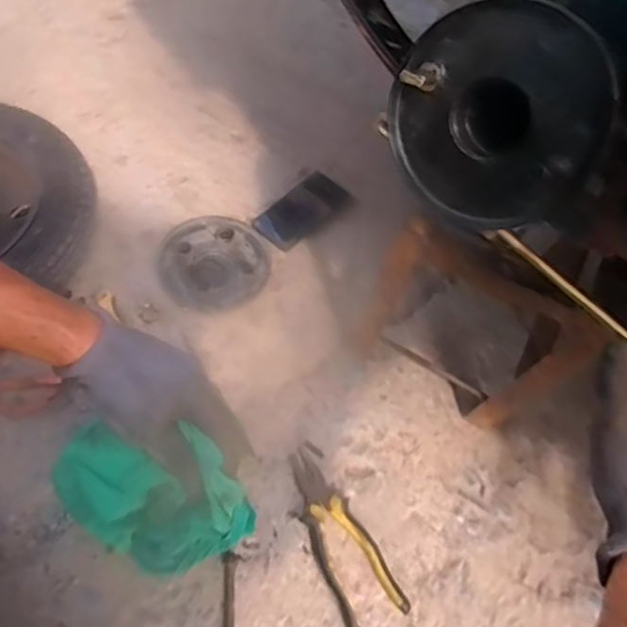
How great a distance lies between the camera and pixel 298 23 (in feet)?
3.876

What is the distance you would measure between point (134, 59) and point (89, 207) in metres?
0.475

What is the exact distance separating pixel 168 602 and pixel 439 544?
0.317 metres

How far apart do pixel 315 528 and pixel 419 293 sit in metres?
0.380

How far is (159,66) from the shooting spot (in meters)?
1.070

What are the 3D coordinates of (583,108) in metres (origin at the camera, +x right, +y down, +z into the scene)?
(0.152, -0.120, 0.354)

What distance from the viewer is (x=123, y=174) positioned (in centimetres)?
91.1

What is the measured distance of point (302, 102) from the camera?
1061 millimetres

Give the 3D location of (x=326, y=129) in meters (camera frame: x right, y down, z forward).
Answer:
(0.018, -0.337, 1.034)

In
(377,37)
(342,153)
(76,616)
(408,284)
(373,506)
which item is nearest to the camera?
(377,37)

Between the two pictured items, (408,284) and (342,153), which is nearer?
(408,284)

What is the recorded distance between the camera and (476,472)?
777 mm

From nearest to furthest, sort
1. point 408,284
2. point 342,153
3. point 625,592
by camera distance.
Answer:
point 625,592
point 408,284
point 342,153

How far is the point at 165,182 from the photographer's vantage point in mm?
926

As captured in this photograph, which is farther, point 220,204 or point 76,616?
point 220,204

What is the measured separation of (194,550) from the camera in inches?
24.99

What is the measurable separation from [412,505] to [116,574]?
355 millimetres

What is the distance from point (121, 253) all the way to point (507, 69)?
618 millimetres

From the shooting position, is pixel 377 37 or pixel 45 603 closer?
pixel 377 37

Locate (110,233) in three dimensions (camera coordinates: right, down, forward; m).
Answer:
(-0.318, -0.127, 0.846)

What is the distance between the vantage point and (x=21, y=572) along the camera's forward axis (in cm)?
62.5

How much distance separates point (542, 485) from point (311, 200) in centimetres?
51.2

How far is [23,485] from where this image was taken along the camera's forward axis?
0.659 metres
